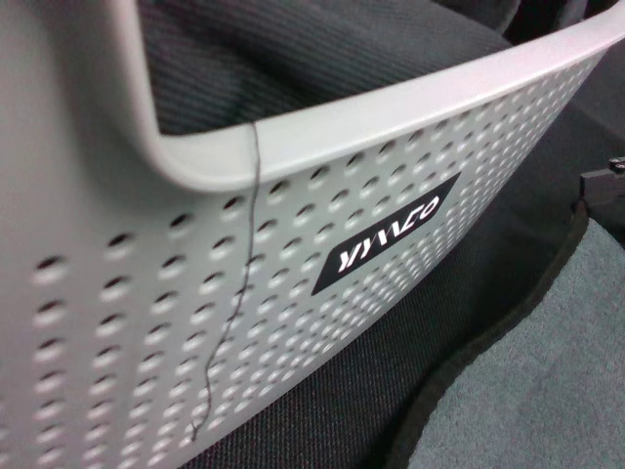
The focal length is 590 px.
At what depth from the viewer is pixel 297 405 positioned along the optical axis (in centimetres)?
24.8

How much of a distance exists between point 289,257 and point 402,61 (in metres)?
0.048

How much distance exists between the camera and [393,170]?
0.139m

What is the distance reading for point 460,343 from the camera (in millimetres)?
299

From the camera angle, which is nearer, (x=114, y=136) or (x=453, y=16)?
(x=114, y=136)

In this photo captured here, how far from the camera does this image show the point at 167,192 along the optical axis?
0.088 meters

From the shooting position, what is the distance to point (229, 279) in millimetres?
121

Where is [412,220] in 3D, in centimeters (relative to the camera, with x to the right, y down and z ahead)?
(3.3, -0.5, 18.2)

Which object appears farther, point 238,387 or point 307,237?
point 238,387

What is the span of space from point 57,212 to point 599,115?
53.9 centimetres

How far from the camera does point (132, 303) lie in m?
0.104

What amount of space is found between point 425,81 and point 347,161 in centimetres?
2.1

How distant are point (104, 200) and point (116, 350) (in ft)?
0.136

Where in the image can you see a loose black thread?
(245,284)

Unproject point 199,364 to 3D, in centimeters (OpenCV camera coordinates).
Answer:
(-2.6, 3.1, 14.5)

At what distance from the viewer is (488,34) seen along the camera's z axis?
149mm

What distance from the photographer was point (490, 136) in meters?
0.179

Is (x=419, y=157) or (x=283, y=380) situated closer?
(x=419, y=157)
